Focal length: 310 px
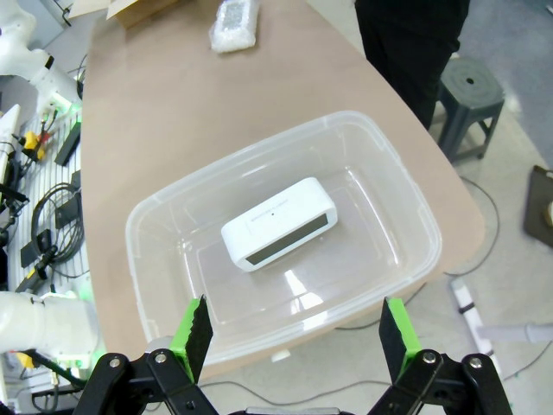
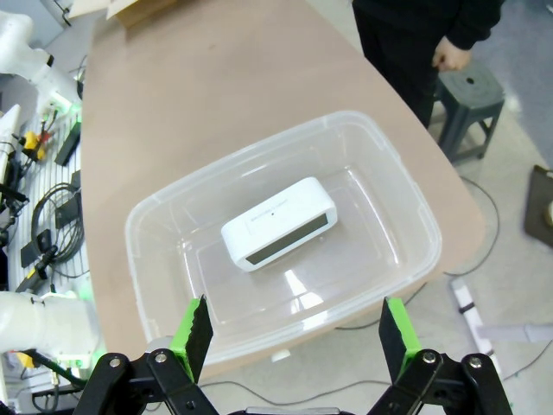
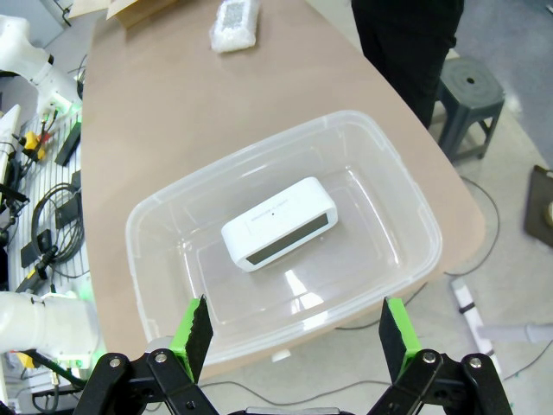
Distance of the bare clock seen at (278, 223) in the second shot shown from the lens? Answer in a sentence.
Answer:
Judging by eye, the bare clock seen at (278, 223) in the second shot shown is 35.2 centimeters from the camera.
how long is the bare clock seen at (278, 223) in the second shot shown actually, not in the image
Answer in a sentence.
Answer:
The estimated length of the bare clock seen at (278, 223) in the second shot shown is 13.2 centimeters.
